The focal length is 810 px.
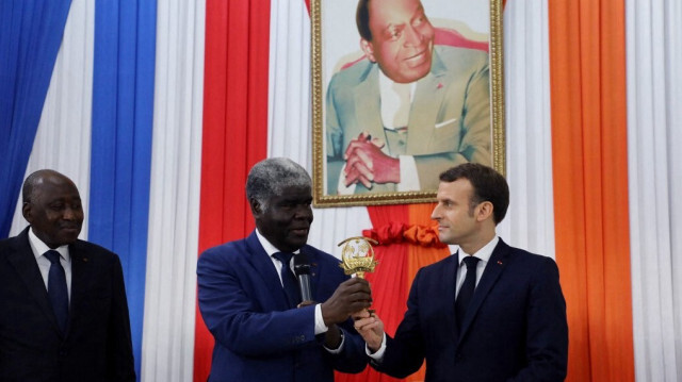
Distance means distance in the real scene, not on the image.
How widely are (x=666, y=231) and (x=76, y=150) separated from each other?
3868 mm

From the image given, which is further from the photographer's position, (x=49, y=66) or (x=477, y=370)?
(x=49, y=66)

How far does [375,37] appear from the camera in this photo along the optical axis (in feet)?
17.5

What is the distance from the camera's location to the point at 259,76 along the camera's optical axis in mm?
5484

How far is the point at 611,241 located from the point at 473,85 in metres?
1.29

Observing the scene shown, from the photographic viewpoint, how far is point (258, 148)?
5.42 meters

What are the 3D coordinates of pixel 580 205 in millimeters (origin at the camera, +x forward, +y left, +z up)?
(4973, -1461, -91)

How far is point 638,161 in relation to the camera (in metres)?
4.95

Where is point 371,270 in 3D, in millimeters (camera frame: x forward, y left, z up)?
(3242, -121, -318)

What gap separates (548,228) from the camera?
5.04 metres

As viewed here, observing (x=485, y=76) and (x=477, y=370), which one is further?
(x=485, y=76)

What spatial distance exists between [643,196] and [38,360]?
138 inches

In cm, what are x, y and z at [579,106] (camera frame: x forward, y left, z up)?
(506, -148, 52)

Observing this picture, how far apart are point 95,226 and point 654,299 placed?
141 inches

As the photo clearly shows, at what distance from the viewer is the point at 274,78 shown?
5.49 m

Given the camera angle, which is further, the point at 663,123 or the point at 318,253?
the point at 663,123

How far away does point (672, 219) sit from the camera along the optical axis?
486 centimetres

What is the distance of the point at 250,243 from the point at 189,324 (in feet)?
6.83

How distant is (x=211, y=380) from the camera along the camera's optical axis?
10.8ft

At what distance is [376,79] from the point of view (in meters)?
5.35

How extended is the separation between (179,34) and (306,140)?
1.17 metres
